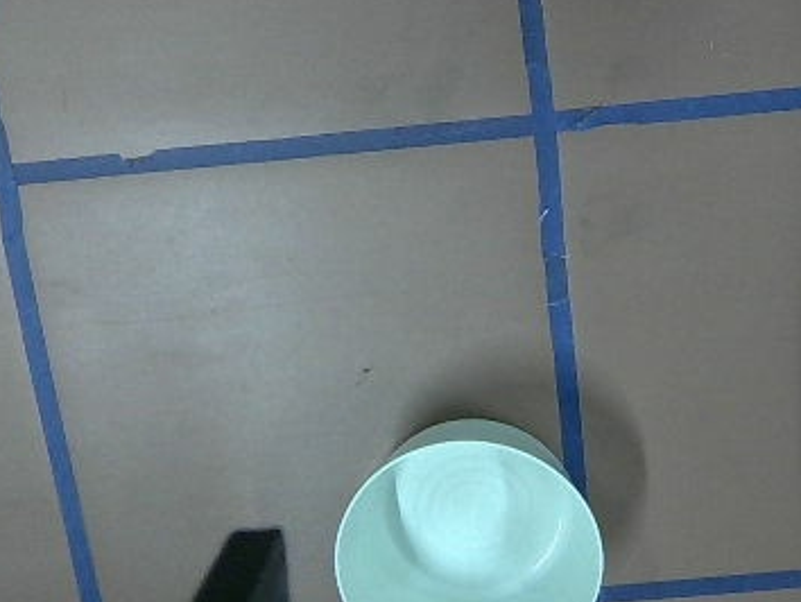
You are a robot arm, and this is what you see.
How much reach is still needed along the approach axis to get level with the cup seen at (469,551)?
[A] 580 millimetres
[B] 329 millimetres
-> B
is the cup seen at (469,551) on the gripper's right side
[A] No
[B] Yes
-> A
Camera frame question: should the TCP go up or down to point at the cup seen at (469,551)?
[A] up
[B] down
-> B
